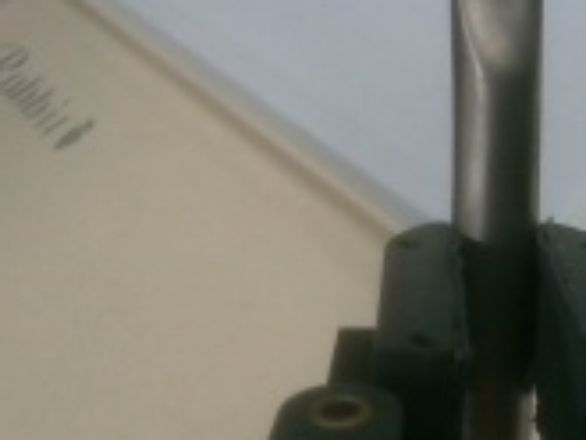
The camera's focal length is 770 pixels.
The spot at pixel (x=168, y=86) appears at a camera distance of 31.8 cm.
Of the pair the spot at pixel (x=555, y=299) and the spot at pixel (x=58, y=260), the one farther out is the spot at pixel (x=58, y=260).
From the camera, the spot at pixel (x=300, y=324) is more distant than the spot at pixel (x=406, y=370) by 17.0 cm.
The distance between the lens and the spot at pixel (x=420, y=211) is 23.7 cm.
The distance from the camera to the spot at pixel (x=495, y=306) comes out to 8.3 cm.
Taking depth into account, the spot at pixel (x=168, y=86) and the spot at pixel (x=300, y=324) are 12.7 cm apart.
